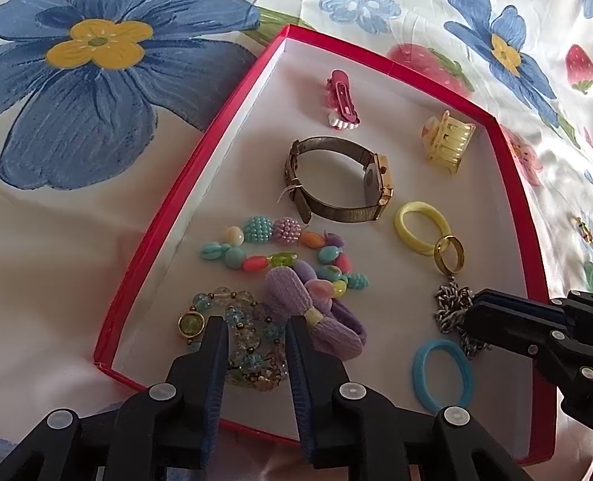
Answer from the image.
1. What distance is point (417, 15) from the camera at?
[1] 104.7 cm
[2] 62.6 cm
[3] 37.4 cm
[3]
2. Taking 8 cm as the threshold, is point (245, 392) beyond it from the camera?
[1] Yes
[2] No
[1]
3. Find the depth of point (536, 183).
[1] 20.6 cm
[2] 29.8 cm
[2]
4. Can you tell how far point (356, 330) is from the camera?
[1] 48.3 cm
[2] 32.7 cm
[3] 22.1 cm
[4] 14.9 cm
[4]
